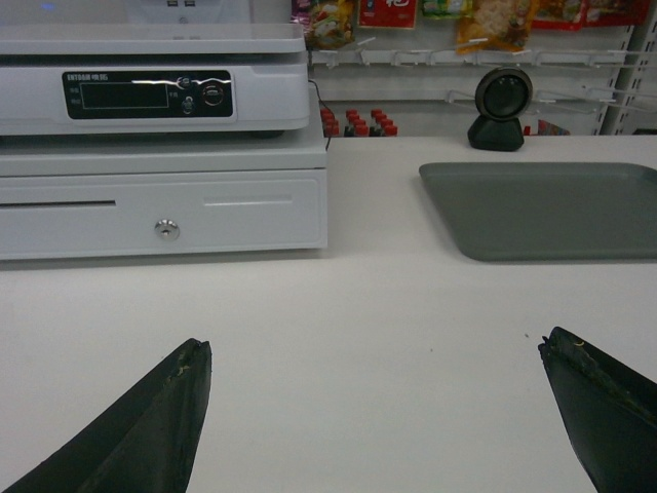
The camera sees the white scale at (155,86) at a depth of 327mm.
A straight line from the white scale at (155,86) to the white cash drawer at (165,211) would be 106mm long.
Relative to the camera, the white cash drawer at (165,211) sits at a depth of 374mm.
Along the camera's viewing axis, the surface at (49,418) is 249mm out.
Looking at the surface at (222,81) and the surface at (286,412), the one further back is the surface at (222,81).
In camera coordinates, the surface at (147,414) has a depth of 72mm.
